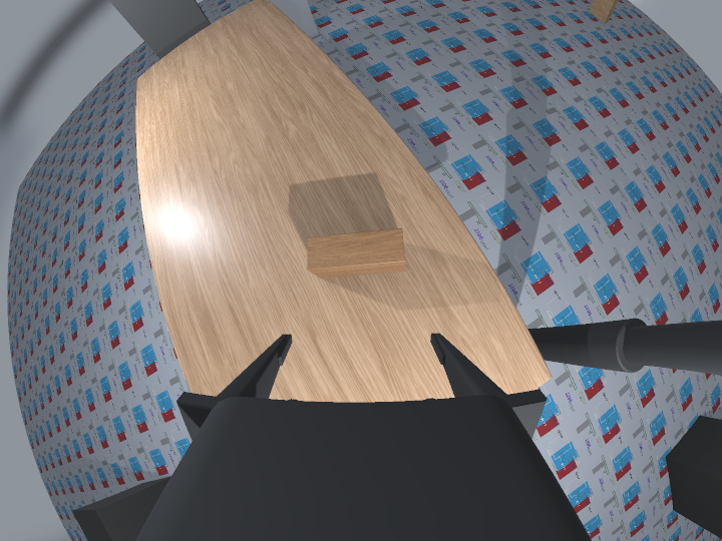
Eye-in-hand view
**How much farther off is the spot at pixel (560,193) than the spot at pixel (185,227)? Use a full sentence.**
The spot at pixel (560,193) is more remote from the camera than the spot at pixel (185,227) by 0.751 m.

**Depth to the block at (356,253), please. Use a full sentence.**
In camera coordinates, the block at (356,253) has a depth of 0.393 m.

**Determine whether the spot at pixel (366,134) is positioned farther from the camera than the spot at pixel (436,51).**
no

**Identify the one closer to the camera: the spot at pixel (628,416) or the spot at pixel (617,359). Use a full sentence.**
Looking at the spot at pixel (628,416) and the spot at pixel (617,359), what sits nearer the lens is the spot at pixel (617,359).

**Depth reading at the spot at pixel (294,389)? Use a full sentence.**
The distance from the camera to the spot at pixel (294,389) is 0.431 m.

